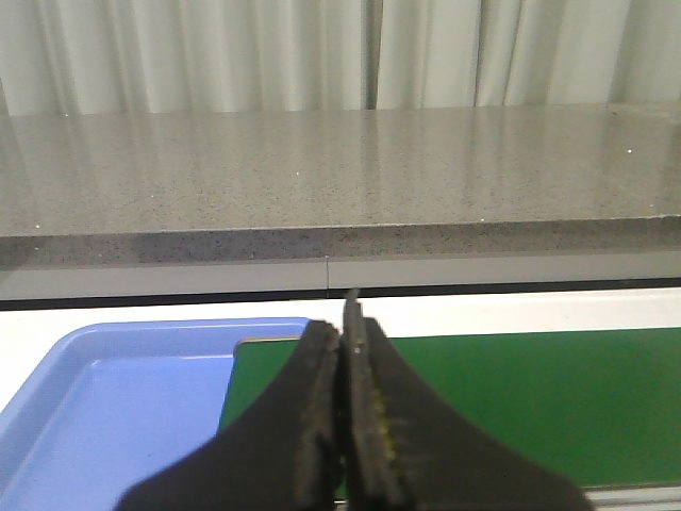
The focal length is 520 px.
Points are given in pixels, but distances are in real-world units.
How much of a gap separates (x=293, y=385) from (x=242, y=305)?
1.786 ft

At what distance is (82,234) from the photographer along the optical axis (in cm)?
57.9

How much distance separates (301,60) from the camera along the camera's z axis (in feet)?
3.685

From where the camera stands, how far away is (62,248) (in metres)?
0.583

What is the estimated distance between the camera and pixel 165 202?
25.86 inches

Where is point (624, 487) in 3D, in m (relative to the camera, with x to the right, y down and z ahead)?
(0.166, 0.149, 0.308)

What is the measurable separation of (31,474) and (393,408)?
0.433 meters

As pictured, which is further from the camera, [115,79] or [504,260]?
[115,79]

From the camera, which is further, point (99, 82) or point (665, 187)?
point (99, 82)

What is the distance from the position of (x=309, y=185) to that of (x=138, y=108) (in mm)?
613

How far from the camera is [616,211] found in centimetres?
60.1

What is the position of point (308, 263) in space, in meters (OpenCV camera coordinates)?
(-0.039, 0.037, 0.609)

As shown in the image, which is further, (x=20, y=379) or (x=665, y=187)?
(x=665, y=187)

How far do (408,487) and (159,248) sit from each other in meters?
0.568

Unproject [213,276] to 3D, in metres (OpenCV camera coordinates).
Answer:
(-0.150, 0.052, 0.610)

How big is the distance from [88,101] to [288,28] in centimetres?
45.2

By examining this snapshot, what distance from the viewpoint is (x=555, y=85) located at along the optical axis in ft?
3.927

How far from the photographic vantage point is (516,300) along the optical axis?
615 millimetres

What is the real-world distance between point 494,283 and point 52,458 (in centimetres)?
48.1

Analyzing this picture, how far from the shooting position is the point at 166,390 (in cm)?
48.1

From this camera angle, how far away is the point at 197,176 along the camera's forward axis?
0.753 metres

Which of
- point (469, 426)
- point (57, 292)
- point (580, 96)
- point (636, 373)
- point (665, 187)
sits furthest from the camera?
point (580, 96)

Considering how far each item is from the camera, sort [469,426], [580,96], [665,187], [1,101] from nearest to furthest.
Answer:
1. [469,426]
2. [665,187]
3. [1,101]
4. [580,96]
